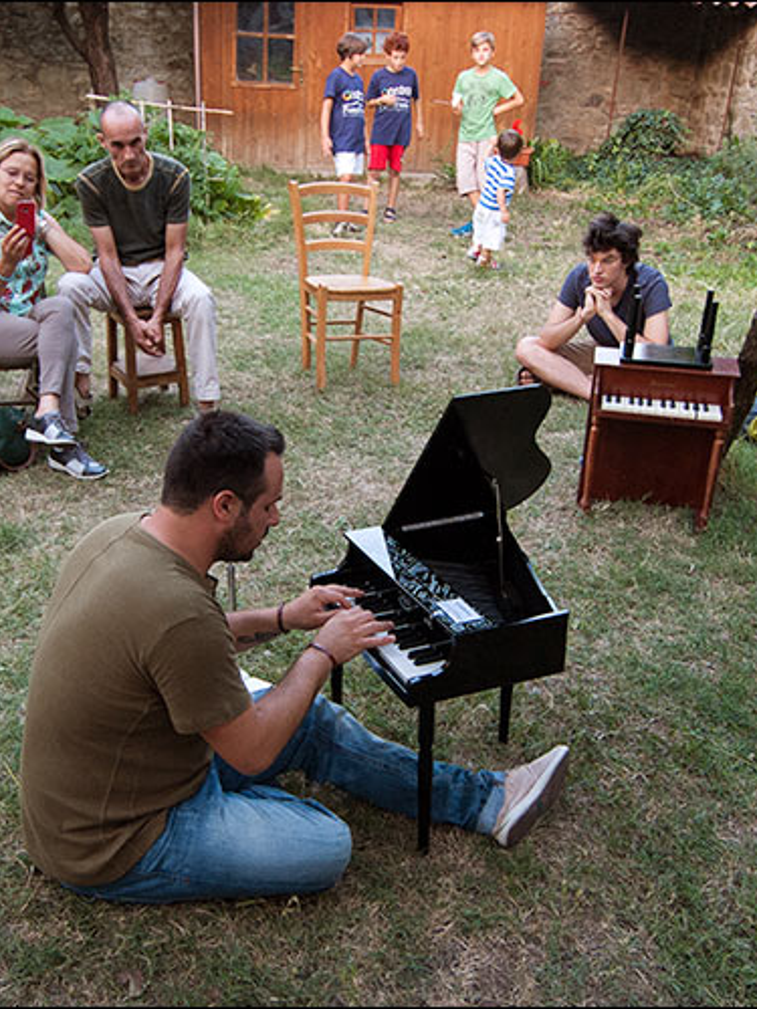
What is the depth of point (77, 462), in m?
5.129
